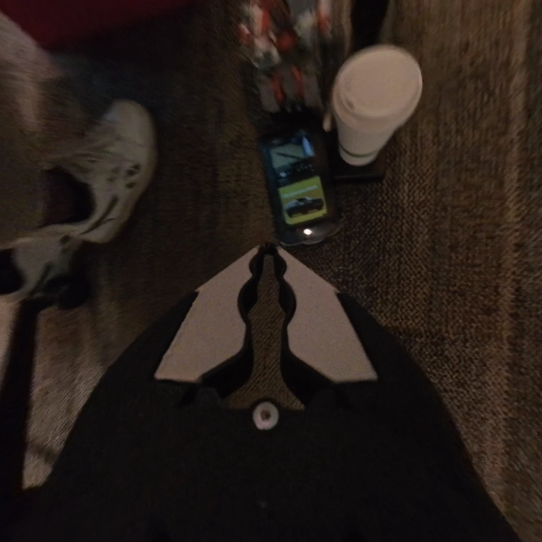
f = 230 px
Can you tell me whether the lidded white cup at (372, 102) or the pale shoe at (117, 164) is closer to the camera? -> lidded white cup
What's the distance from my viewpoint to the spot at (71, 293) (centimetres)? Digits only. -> 42.7
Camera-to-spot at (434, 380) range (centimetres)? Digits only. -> 32.7
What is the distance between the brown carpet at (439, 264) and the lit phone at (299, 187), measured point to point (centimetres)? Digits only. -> 23.1
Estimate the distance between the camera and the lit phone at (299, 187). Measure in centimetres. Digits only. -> 33.5
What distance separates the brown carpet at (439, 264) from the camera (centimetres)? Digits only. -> 32.9
